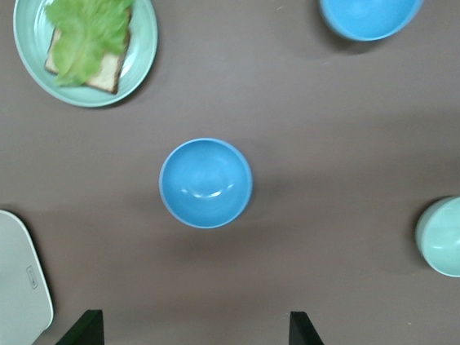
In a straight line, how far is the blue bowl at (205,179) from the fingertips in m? approx. 0.358 m
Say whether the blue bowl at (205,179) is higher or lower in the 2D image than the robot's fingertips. higher
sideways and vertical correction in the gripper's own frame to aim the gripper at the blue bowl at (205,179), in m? left 0.011 m, up 0.064 m
